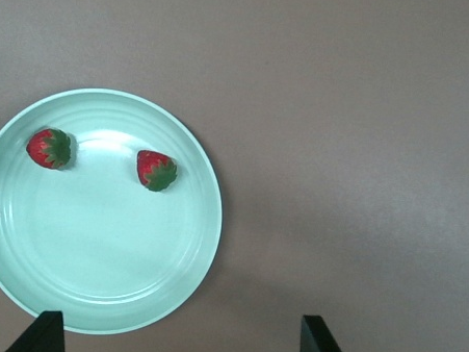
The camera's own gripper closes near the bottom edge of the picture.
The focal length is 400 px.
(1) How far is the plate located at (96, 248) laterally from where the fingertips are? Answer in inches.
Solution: 3.4 to the left
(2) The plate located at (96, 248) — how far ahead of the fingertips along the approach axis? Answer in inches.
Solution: 7.2
